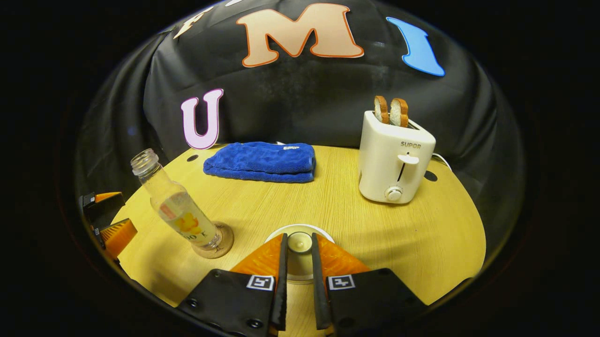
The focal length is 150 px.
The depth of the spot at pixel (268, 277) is 6.8 cm.
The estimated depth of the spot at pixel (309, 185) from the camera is 35.2 cm.
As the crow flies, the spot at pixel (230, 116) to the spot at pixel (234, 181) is 35.3 cm.
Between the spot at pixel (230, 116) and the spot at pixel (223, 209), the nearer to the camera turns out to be the spot at pixel (223, 209).
